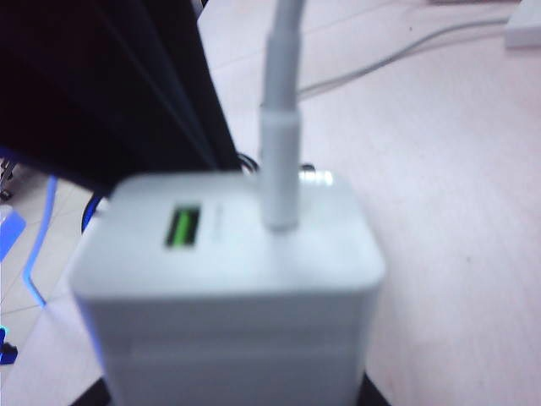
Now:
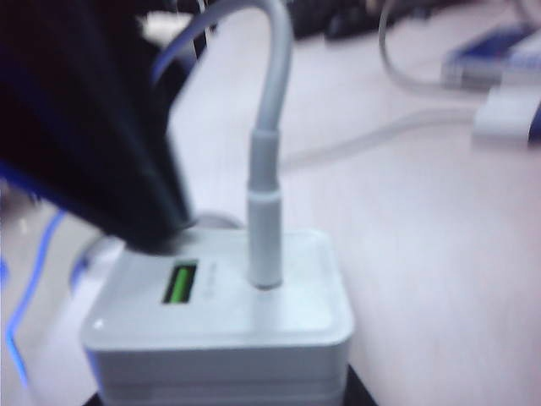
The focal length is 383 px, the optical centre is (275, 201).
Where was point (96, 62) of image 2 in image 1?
moved
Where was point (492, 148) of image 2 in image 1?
[527, 55]
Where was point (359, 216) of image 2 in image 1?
[379, 139]
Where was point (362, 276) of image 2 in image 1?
[383, 197]
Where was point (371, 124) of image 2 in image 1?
[391, 47]
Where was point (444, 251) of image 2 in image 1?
[474, 164]
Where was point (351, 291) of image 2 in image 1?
[371, 212]
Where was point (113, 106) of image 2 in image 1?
moved
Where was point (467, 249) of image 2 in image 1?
[500, 159]
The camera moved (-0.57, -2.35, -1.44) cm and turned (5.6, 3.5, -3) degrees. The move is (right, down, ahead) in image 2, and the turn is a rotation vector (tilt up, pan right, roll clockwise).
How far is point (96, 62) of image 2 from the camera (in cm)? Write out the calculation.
Match in image 1: it moved, so can't triangulate
Estimated depth ≈ 7.0 cm
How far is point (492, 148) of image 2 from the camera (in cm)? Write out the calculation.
Match in image 1: (527, 55)
Lens distortion: small
Without the rotation = (527, 55) rotated by (-5.6, -3.5, 3) degrees = (494, 113)
Parallax in y = 113 - 148 = -35 px
Pixels from centre = 113 - 201 = -88 px
Depth = (focal length · move down - pixels from centre · move ahead) / parallax = (383 · (-2.35) - (-88) · (-1.44)) / (-35) = (-900.05 - 126.72) / (-35) = -1026.77 / (-35) = 29.3 cm
